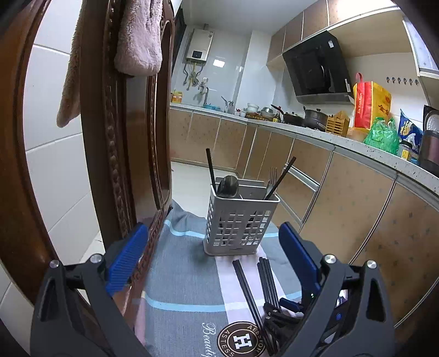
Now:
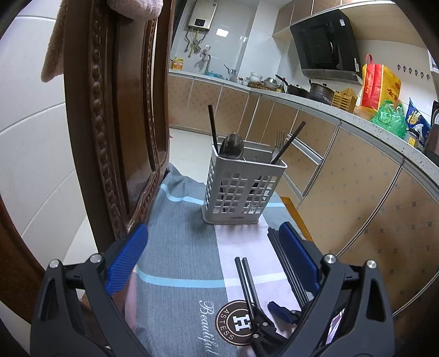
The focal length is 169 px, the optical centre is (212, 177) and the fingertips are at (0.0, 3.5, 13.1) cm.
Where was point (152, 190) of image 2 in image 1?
[157, 226]
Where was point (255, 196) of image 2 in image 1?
[252, 229]
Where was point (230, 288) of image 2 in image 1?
[230, 311]
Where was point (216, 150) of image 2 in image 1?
[214, 190]
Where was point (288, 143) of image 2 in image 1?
[284, 174]
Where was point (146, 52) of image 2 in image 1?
[149, 100]
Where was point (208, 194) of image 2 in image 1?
[208, 228]
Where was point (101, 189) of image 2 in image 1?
[116, 218]
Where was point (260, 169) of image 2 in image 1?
[255, 205]
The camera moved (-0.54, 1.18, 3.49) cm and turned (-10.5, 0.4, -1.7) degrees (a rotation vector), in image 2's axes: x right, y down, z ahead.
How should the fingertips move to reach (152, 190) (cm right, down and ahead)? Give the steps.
In image 1: (157, 226)
Lens distortion: small
With the camera's turn undone = (157, 226) rotated by (10.5, -0.4, 1.7) degrees = (157, 192)
Parallax in x = 157 - 152 = 5 px, too small to triangulate
Depth by eye ≈ 27.5 cm
Right of the camera ≈ -10.3 cm
Down from the camera ≈ 2.2 cm
From the fingertips = (right, down, depth) - fingertips = (-10.3, 2.2, 27.5) - (0.0, 3.5, 13.1) = (-10.3, -1.3, 14.4) cm
Between the fingers? no
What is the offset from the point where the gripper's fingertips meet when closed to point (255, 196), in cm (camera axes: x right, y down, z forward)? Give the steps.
In image 1: (252, 229)
Lens distortion: small
With the camera's turn undone = (252, 229) rotated by (10.5, -0.4, 1.7) degrees = (248, 198)
Parallax in x = 248 - 255 = -7 px, too small to triangulate
Depth by eye ≈ 33.1 cm
Right of the camera ≈ 8.6 cm
Down from the camera ≈ 3.8 cm
From the fingertips = (right, down, depth) - fingertips = (8.6, 3.8, 33.1) - (0.0, 3.5, 13.1) = (8.6, 0.3, 20.0) cm
Between the fingers? no
